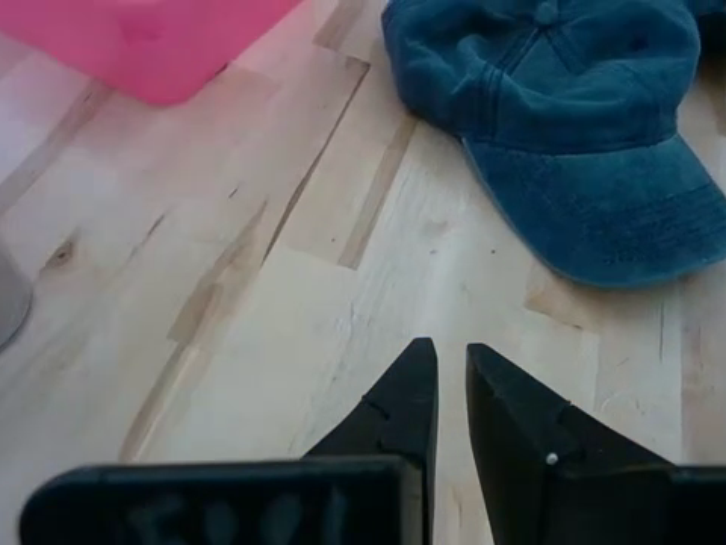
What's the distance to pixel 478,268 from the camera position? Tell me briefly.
Pixel 478,268 lies at roughly 25.6 cm from the camera.
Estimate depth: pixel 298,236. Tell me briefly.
The distance from the camera to pixel 298,236 is 25.4 cm.
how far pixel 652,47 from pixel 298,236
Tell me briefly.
As the crow flies, pixel 652,47 to pixel 298,236 is 24.4 cm.
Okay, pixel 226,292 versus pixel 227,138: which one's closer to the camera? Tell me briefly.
Looking at pixel 226,292 and pixel 227,138, what sits nearer the lens is pixel 226,292.
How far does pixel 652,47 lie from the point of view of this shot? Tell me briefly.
Pixel 652,47 appears at a camera distance of 28.3 cm.
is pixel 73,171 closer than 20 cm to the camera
No.
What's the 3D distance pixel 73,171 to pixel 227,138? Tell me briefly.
A straight line from pixel 73,171 to pixel 227,138 would be 7.7 cm long.
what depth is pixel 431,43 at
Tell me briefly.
From where the picture was taken, pixel 431,43 is about 29.3 cm away.
